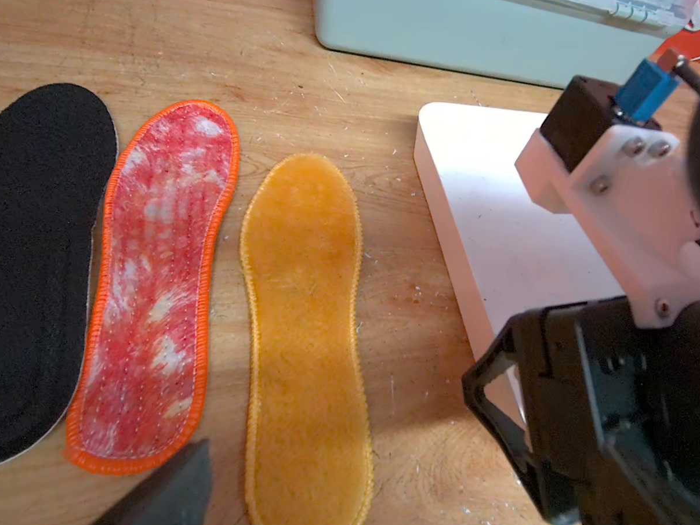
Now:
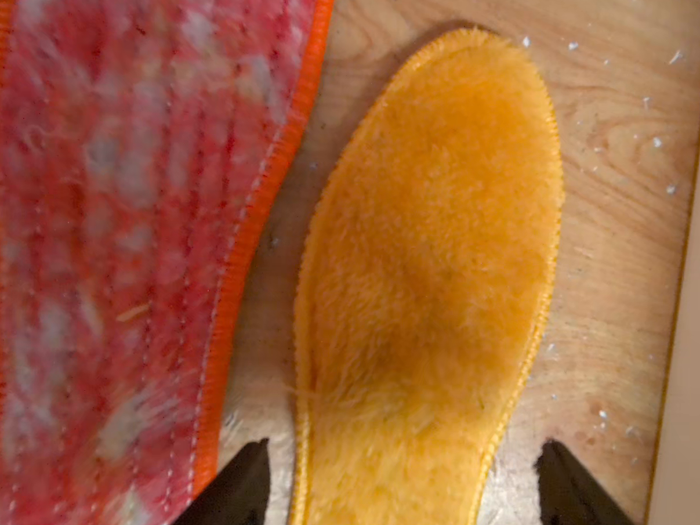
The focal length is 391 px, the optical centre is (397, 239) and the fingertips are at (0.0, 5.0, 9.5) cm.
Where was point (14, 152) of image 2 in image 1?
[118, 210]
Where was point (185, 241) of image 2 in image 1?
[187, 233]
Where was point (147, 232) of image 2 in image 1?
[170, 232]
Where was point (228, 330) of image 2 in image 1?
[208, 261]
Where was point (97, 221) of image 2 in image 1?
[149, 230]
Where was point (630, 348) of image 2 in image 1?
[420, 257]
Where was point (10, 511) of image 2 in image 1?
[106, 348]
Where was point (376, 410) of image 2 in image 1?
[286, 284]
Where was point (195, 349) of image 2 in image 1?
[194, 271]
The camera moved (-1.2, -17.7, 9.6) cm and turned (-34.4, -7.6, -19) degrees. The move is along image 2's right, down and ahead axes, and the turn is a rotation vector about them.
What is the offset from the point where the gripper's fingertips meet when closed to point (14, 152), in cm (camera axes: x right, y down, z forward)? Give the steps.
Same point in image 1: (118, 210)
Lens distortion: small
Without the rotation = (118, 210) rotated by (34.4, 7.6, 19) degrees = (184, -171)
Parallax in y = -171 - 152 = -323 px
Pixels from centre = -171 - 239 = -410 px
Depth = (focal length * move down - pixels from centre * move ahead) / parallax = (391 * (-17.7) - (-410) * 9.6) / (-323) = (-6920.7 - (-3936)) / (-323) = -2984.7 / (-323) = 9.2 cm
Right of the camera: about -9.1 cm
Down from the camera: about -1.9 cm
From the fingertips = (right, down, depth) - fingertips = (-9.1, -1.9, 9.2) - (0.0, 5.0, 9.5) = (-9.1, -6.9, -0.3) cm
If I closed now, would that point be between the fingertips? no
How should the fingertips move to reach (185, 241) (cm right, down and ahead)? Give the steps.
Same point in image 1: (187, 233)
Lens distortion: small
Without the rotation = (187, 233) rotated by (34.4, 7.6, 19) degrees = (263, -106)
Parallax in y = -106 - 241 = -347 px
Pixels from centre = -106 - 239 = -345 px
Depth = (focal length * move down - pixels from centre * move ahead) / parallax = (391 * (-17.7) - (-345) * 9.6) / (-347) = (-6920.7 - (-3312)) / (-347) = -3608.7 / (-347) = 10.4 cm
Right of the camera = (x - centre x) * depth / focal length = (185 - 397) * 10.4 / 391 = -5.6 cm
Down from the camera = (y - centre y) * depth / focal length = (241 - 239) * 10.4 / 391 = 0.1 cm
From the fingertips = (right, down, depth) - fingertips = (-5.6, 0.1, 10.4) - (0.0, 5.0, 9.5) = (-5.6, -4.9, 0.9) cm
If I closed now, would that point be between the fingertips? no
